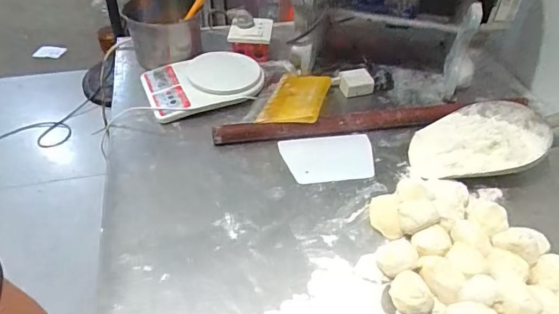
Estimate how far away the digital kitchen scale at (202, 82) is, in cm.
82.2
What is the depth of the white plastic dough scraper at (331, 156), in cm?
69.9
